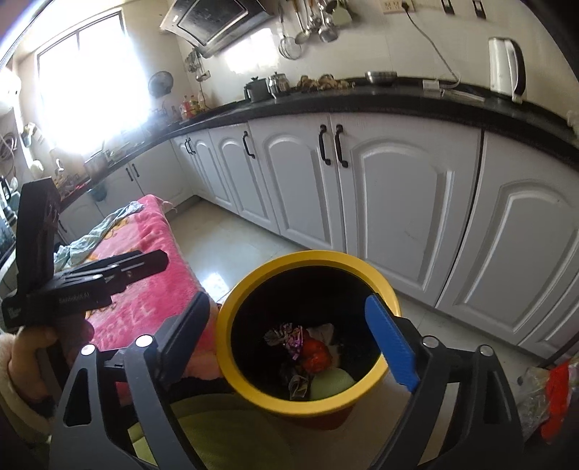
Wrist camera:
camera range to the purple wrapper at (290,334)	38.8 cm
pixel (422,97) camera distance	31.1 cm
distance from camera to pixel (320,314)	45.1 cm
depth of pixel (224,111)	130.0 cm
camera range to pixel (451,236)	45.7 cm
